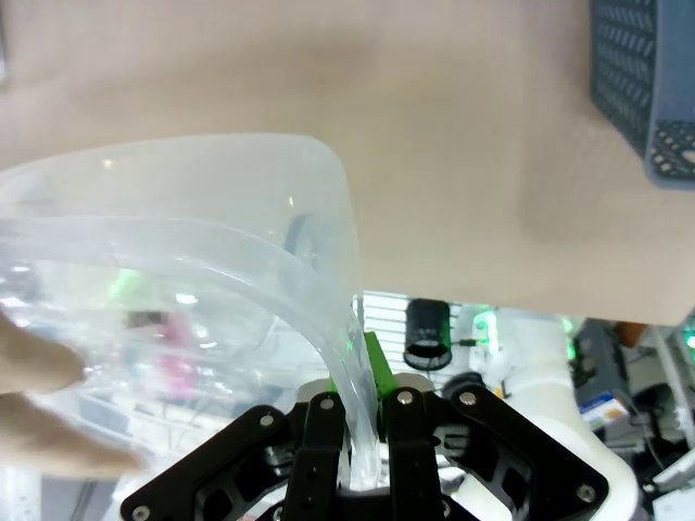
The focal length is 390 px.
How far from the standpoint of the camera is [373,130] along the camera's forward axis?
338mm

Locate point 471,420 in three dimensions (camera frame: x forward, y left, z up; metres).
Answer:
(0.098, -0.034, -0.041)

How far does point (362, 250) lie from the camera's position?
0.428 m

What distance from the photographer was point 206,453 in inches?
3.65

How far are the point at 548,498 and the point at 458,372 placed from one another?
748 mm

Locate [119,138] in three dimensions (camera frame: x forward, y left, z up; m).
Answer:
(0.368, 0.252, 0.145)

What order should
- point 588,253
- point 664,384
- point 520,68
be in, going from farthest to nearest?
point 664,384 → point 588,253 → point 520,68

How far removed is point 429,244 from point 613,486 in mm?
393

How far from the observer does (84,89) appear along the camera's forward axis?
332 mm

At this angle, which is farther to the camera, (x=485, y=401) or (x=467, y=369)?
(x=467, y=369)

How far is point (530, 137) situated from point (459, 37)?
0.110 m

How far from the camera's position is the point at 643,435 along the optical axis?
214.3 centimetres

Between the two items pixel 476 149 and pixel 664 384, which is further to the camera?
pixel 664 384

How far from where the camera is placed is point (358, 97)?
319 mm

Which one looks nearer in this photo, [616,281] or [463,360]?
[616,281]

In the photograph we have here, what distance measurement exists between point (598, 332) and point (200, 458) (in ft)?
6.218

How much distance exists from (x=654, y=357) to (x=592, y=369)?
2.582ft

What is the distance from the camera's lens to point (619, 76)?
212 mm

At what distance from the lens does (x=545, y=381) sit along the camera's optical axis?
48.7 cm

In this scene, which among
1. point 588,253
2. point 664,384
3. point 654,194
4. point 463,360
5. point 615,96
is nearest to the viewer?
point 615,96

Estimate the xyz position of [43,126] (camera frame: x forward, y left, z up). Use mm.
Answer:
(366, 383, 180)

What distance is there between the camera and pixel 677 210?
323 mm

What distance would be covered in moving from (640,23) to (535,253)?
27.3 centimetres
